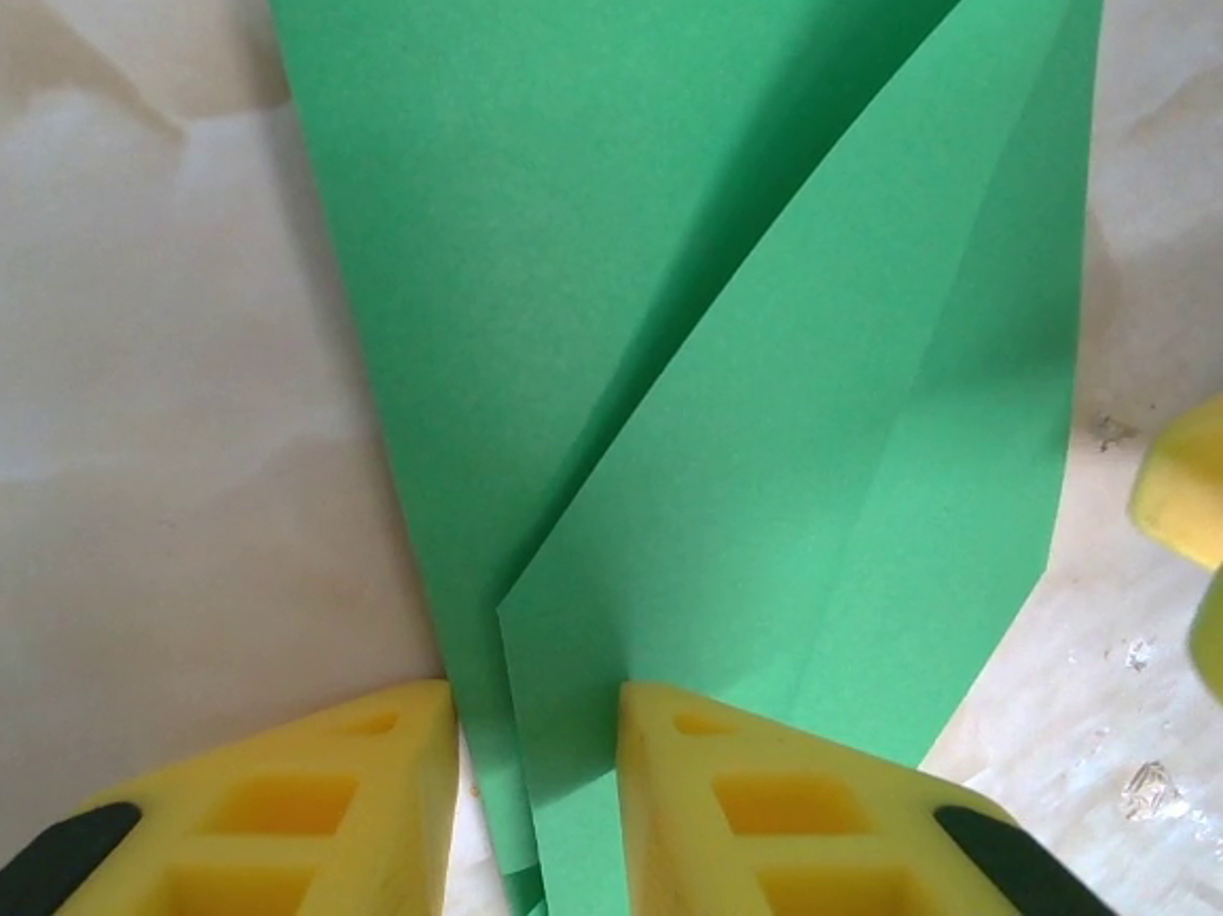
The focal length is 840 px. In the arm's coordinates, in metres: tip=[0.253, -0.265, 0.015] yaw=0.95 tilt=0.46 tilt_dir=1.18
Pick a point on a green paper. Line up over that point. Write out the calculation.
Green paper: pixel (807, 536)
Spot straight below the gripper: (534, 712)
Offset right in the picture ≈ 0.038 m
Offset up in the picture ≈ 0.015 m
Picture right, in the arm's axes = (cos(yaw), sin(yaw)) = (cos(0.95), sin(0.95)) = (0.582, 0.813)
Picture up, in the arm's axes = (-sin(yaw), cos(yaw)) = (-0.813, 0.582)
Move = offset right × picture right + offset up × picture up = 0.038 × (0.582, 0.813) + 0.015 × (-0.813, 0.582) = (0.010, 0.040) m
New position = tip + move = (0.253, -0.265) + (0.010, 0.040) = (0.263, -0.225) m
Length of the move = √(0.010² + 0.040²) = 0.041 m
Lined up before the move (within 0.02 m)? 0.041 ≥ 0.02, so no
